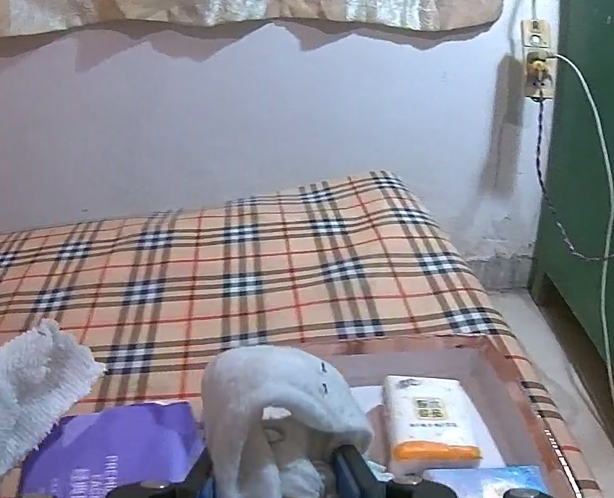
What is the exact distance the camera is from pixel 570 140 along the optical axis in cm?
98.7

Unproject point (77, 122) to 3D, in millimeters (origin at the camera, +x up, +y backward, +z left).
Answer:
(273, -1019, 464)

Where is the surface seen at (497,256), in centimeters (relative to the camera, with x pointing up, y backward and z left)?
(-0.9, -124.1, -45.7)

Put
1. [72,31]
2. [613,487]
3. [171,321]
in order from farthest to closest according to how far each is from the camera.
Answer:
[72,31]
[613,487]
[171,321]

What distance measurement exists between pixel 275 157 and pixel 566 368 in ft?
2.436

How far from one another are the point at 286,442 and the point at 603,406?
3.268ft

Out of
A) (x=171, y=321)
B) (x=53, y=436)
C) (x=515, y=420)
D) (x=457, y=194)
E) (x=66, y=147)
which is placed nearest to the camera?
(x=53, y=436)

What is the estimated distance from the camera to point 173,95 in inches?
40.13

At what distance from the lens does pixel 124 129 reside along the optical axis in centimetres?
104.1

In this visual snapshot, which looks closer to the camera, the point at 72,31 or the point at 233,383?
the point at 233,383

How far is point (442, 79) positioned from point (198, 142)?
511 millimetres

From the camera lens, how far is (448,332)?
44.1cm

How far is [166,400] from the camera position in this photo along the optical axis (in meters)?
0.383

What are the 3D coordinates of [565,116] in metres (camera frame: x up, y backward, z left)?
(0.287, -1.000, -0.527)

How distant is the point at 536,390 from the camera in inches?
14.72

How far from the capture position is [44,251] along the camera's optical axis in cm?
58.9

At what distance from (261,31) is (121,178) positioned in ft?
1.373

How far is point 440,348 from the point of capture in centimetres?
38.3

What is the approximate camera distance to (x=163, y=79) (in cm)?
100.3

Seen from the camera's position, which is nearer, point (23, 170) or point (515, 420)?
point (515, 420)

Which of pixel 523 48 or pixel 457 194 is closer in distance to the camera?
pixel 523 48

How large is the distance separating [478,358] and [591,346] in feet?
2.688

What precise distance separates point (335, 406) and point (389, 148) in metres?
1.027
